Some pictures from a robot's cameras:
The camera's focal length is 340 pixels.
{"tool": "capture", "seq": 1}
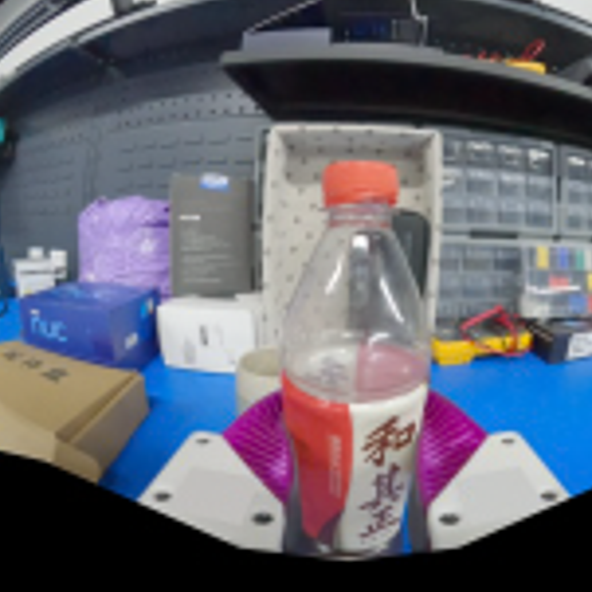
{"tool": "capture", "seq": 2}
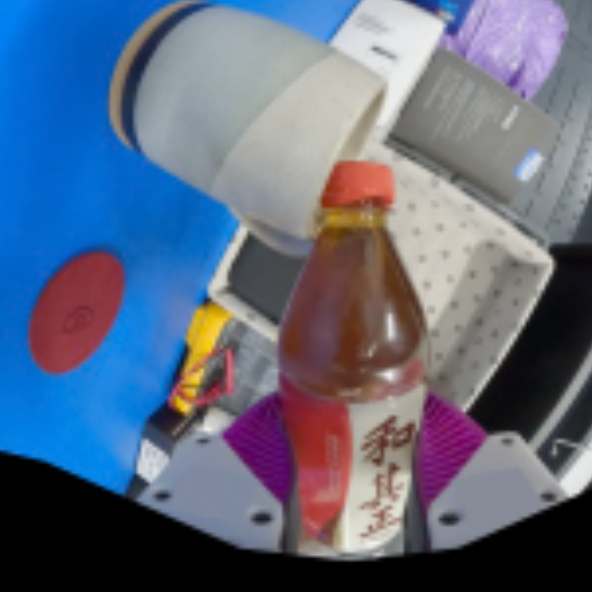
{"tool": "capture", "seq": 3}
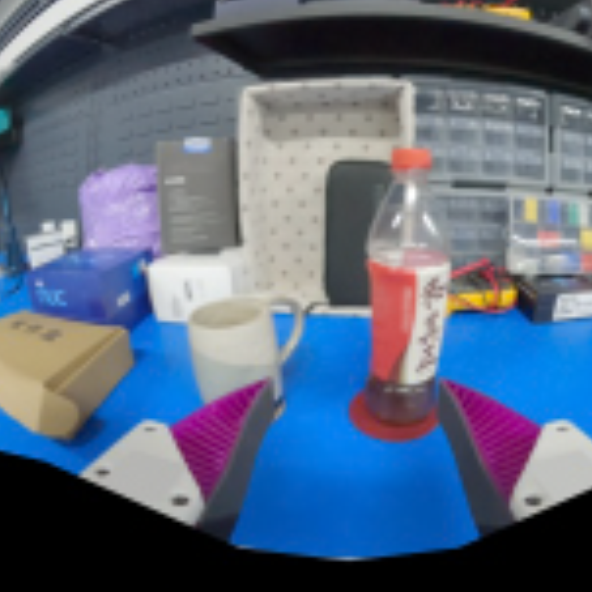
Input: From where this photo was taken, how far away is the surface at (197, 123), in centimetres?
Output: ~72.6 cm
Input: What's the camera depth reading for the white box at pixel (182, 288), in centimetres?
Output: ~49.8 cm
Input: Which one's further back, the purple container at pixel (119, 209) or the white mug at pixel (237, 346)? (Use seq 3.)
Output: the purple container
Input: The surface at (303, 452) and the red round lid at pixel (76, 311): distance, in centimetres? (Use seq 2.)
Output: ~15.2 cm
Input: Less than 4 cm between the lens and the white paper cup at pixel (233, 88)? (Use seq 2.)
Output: no
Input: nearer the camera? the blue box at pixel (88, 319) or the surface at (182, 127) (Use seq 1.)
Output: the blue box at pixel (88, 319)
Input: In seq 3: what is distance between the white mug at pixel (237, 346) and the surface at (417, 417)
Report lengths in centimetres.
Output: ~16.3 cm
